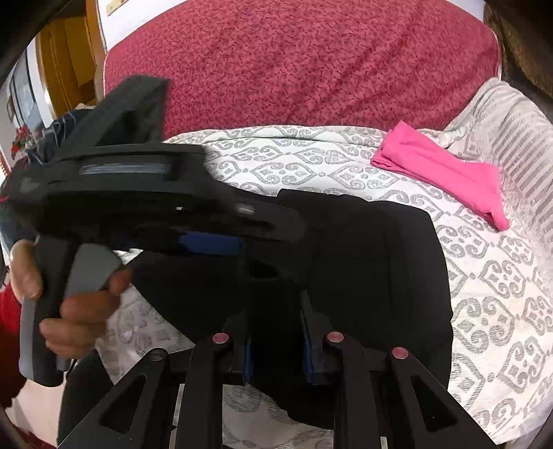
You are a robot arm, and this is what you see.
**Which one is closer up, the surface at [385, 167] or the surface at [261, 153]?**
the surface at [385, 167]

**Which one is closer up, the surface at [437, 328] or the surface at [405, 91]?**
the surface at [437, 328]

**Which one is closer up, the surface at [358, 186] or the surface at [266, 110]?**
the surface at [358, 186]

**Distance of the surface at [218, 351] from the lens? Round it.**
about 7 cm

